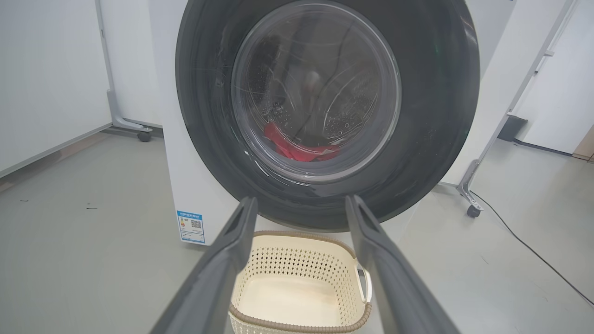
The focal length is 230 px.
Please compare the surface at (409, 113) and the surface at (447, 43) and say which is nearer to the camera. In this photo, of the surface at (409, 113) and the surface at (447, 43), the one closer to the camera is the surface at (447, 43).
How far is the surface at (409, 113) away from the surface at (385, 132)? The actual distance between the surface at (409, 113) and the surface at (385, 132) is close to 0.048 meters.
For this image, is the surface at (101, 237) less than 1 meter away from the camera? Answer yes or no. yes
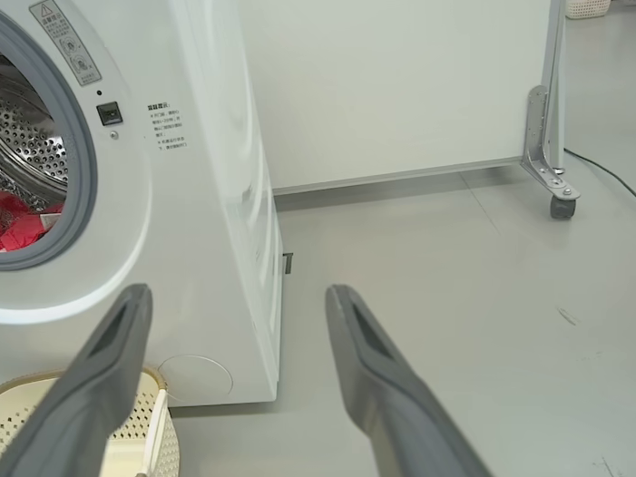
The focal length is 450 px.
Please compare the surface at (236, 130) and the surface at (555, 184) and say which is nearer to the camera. In this photo, of the surface at (236, 130) and the surface at (555, 184), the one closer to the camera is the surface at (236, 130).
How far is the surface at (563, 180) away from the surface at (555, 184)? The actual distance between the surface at (563, 180) and the surface at (555, 184) is close to 0.020 meters.
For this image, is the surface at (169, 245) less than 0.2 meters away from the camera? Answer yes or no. no
